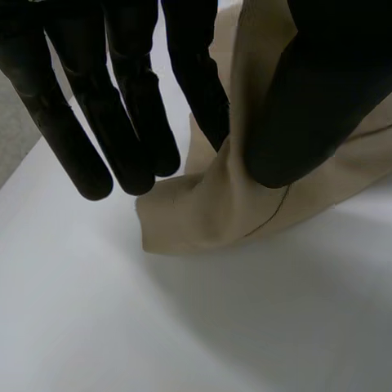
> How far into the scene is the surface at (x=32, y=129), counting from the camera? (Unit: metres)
approx. 0.515 m
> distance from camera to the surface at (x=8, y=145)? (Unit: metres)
approx. 0.495 m
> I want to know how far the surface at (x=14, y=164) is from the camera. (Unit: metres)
approx. 0.506 m
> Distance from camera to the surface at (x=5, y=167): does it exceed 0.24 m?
yes
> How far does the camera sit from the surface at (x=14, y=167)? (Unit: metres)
approx. 0.507 m
